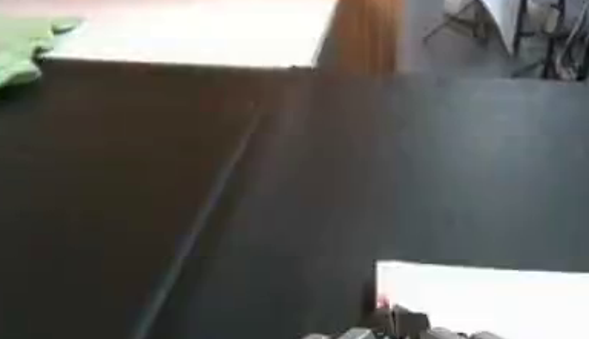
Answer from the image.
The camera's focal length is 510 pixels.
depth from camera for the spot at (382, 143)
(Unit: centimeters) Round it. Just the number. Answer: 49
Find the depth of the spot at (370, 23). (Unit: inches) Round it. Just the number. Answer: 44
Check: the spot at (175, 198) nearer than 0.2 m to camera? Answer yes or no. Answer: No
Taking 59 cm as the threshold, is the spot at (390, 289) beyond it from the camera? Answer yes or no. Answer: No
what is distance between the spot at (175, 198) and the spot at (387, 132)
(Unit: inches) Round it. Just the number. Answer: 8
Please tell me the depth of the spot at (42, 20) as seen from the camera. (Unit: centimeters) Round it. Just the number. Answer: 86
